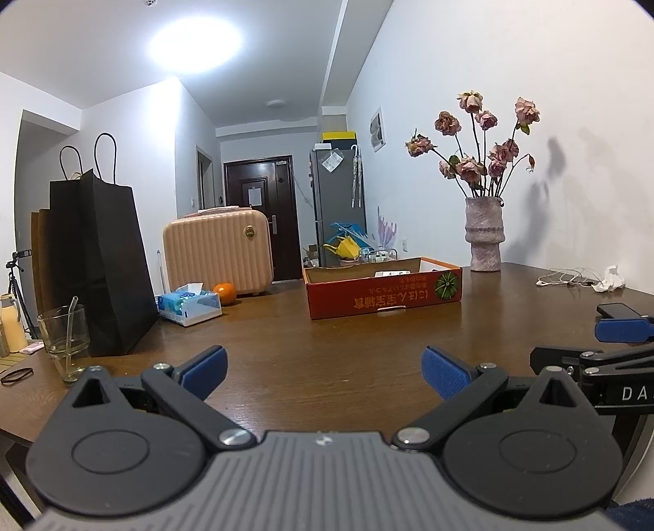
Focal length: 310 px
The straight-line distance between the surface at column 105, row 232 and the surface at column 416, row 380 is 0.523m.
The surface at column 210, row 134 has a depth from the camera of 4.000m.
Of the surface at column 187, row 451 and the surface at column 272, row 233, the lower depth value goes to the surface at column 187, row 451.
